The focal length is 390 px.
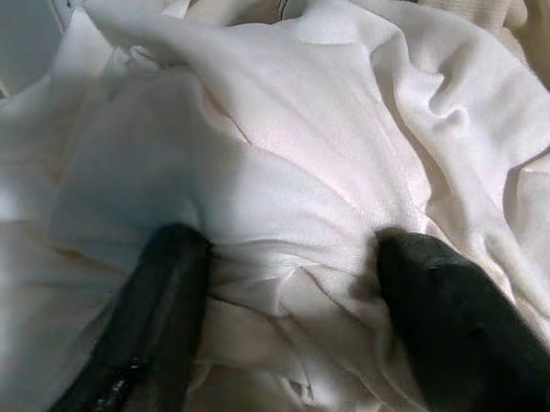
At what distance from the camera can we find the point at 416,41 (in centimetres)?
12.2

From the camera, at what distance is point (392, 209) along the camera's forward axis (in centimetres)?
9.8

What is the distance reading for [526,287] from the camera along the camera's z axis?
0.352 feet

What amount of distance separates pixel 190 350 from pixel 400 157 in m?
0.074

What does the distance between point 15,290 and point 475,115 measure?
0.136 meters

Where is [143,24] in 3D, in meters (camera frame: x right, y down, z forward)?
(-0.032, -0.044, 0.095)

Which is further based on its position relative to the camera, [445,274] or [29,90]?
[29,90]

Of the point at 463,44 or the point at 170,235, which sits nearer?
the point at 170,235

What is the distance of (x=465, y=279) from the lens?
0.073 meters

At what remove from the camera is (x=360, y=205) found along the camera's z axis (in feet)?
0.309

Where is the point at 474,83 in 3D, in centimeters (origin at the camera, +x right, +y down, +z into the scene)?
(6.0, -3.7, 11.8)

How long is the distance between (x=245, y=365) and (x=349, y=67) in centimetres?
8.2

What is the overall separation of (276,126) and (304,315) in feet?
0.144

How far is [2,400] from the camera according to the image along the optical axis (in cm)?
8.6

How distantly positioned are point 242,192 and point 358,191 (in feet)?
0.096

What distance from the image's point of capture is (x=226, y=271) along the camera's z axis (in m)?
0.091

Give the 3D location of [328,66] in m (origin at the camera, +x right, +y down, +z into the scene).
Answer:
(0.014, -0.037, 0.104)

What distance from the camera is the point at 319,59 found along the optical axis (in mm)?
103

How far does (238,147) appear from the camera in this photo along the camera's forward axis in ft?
0.270

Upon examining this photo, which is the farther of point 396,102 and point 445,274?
point 396,102

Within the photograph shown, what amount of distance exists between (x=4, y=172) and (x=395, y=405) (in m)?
0.115
